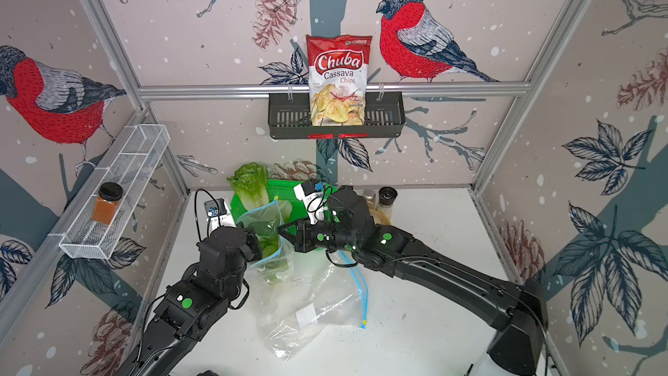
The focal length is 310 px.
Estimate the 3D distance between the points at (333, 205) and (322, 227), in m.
0.090
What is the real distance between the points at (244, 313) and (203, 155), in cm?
62.9
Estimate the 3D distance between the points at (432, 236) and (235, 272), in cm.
79.3
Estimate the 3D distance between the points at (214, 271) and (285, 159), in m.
0.781
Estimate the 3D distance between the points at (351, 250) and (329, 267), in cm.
34.5
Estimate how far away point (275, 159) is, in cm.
119.8
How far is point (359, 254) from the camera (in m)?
0.551
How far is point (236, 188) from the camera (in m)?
1.048
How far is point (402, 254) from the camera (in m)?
0.522
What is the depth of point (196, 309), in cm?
45.3
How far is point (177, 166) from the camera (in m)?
1.182
